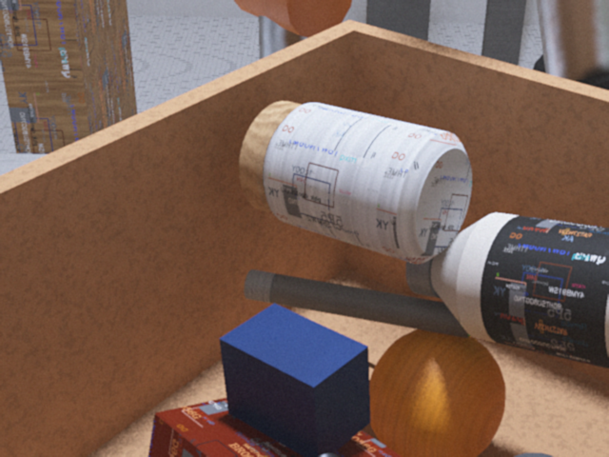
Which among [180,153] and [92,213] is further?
[180,153]

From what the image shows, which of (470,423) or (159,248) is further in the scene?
(159,248)

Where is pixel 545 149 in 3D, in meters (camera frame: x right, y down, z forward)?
(0.128, -0.042, 0.513)

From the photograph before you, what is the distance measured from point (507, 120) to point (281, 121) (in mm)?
135

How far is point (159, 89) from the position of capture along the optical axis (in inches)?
121.58

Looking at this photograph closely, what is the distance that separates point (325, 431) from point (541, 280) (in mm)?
111

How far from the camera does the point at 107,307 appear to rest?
474 mm

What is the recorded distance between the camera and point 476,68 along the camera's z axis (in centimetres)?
52.0

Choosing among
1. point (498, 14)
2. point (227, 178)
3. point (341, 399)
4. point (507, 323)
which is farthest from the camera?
point (498, 14)

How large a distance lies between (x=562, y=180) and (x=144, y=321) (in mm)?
233

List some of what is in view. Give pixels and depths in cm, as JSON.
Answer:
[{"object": "jar", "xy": [358, 178], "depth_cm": 42.2}, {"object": "marker", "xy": [352, 302], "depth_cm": 47.7}]

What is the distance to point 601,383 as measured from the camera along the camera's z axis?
0.552m

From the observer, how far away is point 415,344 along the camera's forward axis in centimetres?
47.1

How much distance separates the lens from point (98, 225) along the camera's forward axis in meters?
0.450

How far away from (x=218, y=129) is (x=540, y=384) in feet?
0.768

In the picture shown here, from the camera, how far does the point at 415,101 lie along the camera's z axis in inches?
21.85

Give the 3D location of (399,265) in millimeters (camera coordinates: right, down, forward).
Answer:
(61, 23, 618)

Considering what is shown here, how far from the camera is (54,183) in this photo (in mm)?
420
